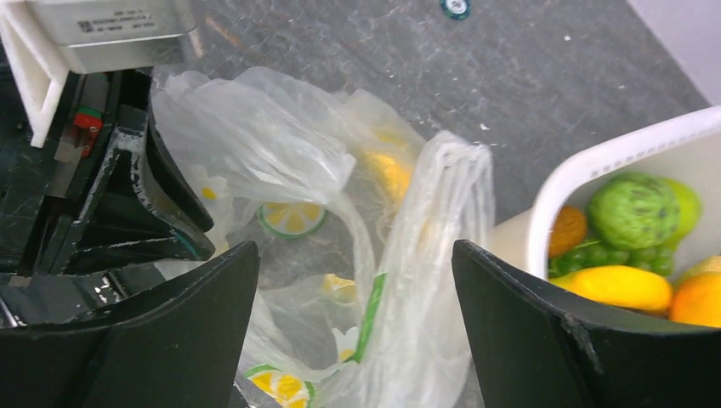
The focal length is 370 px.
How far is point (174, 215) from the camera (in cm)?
19.1
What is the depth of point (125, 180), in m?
0.156
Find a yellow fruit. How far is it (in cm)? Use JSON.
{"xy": [619, 285], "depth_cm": 31.0}
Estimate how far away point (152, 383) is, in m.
0.073
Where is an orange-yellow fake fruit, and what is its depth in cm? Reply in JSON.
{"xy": [569, 229], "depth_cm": 33.9}
